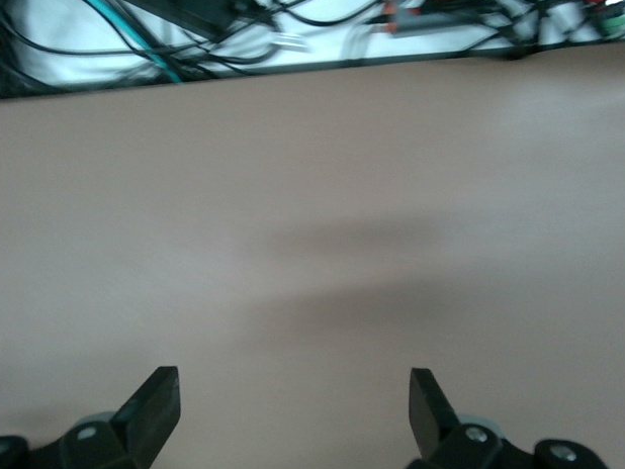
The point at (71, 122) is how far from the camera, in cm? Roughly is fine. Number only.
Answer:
38
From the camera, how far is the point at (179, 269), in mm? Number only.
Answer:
375
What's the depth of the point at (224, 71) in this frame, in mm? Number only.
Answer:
397
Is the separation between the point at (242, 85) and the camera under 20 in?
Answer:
Yes.
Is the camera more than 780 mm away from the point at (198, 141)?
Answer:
No.
